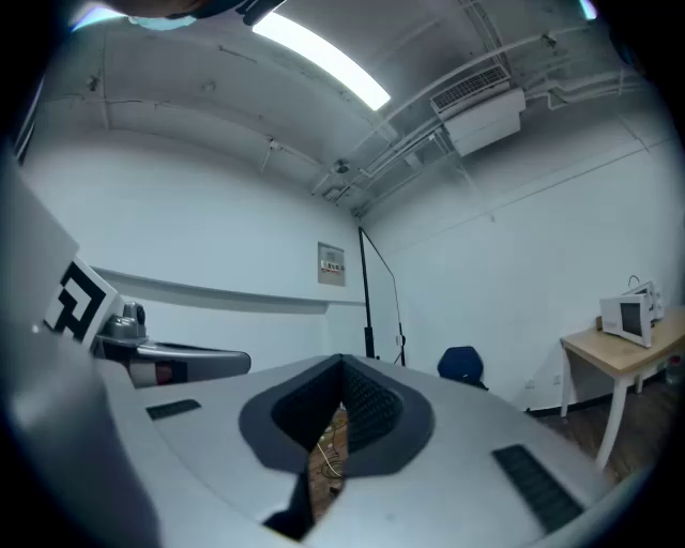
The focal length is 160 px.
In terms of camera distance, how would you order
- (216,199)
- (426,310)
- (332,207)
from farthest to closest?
(332,207)
(426,310)
(216,199)

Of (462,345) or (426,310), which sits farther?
(426,310)

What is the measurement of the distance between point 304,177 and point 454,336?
2.779m

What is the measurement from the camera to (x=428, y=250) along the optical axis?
1877mm

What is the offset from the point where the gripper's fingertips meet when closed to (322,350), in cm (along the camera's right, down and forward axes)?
(-24.6, 86.6, 172.4)

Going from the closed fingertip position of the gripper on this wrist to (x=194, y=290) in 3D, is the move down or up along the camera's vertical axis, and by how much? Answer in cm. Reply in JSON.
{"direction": "down", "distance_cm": 9.3}

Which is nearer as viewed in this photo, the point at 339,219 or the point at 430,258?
the point at 430,258

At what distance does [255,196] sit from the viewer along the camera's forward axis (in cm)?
161.5

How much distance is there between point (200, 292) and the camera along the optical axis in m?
1.166

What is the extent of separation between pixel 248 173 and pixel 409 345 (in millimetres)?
2919

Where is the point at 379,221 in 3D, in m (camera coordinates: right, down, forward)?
(0.582, -0.868, 2.530)

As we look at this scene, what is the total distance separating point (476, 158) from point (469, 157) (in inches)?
4.04

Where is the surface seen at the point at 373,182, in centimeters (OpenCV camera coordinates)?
(43.6, -136.9, 220.3)

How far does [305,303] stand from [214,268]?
3.394 ft

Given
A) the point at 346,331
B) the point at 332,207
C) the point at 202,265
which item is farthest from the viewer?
the point at 332,207

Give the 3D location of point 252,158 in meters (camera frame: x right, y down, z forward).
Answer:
(-1.146, -1.444, 1.611)

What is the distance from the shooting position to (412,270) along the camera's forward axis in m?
2.015

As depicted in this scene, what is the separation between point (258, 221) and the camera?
157.9 centimetres

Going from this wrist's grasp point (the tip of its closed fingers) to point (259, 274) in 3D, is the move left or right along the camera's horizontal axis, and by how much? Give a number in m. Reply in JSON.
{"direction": "left", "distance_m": 0.802}

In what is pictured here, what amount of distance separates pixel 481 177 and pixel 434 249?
42.40 inches

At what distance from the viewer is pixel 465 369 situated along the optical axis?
3.922ft

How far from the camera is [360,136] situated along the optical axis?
5.327ft

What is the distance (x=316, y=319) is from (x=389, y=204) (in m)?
2.031

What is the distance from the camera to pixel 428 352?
167.6 centimetres

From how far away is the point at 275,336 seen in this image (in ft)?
4.995

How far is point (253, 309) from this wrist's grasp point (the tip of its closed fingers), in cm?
163.6

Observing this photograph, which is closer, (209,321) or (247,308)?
(209,321)
